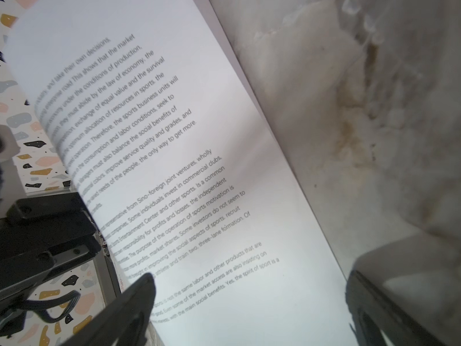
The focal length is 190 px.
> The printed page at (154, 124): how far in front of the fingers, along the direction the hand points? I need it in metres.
The approach-axis offset between the TCP and the printed page at (154, 124) is 0.064 m.
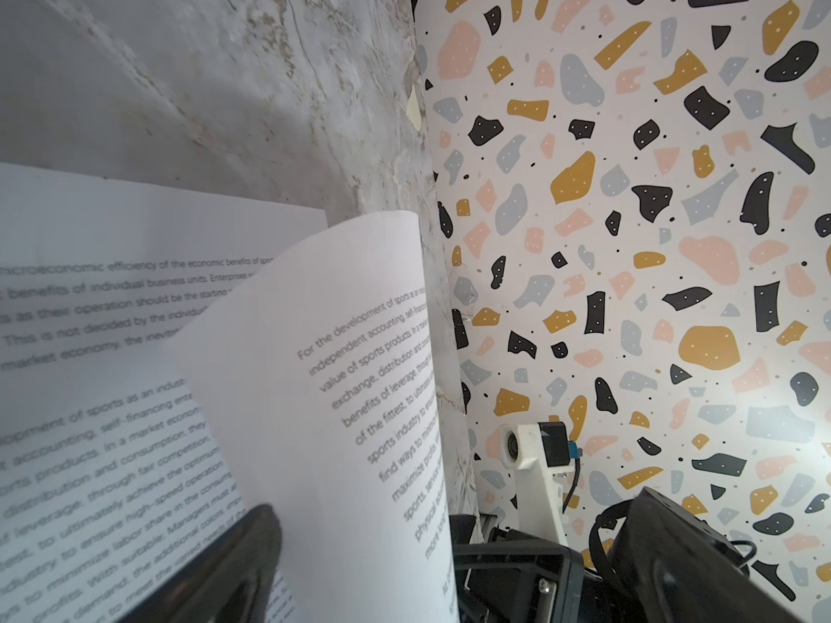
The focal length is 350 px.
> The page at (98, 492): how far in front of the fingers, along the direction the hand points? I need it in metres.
The approach-axis offset between the TCP and the page at (98, 492) is 0.022 m.
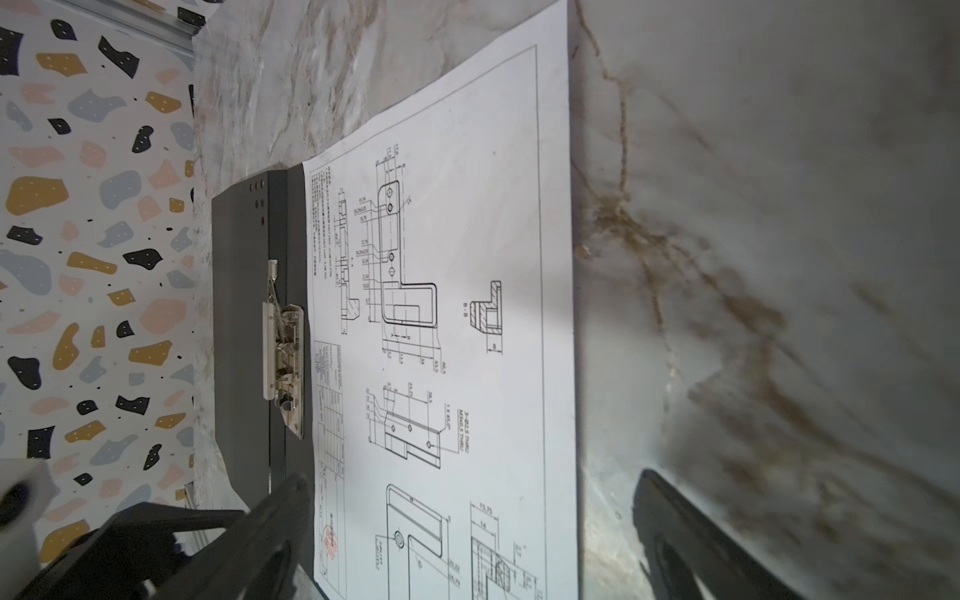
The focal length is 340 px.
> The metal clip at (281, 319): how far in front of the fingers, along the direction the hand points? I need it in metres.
The approach-axis offset between the TCP and the metal clip at (281, 319) is 0.174 m.
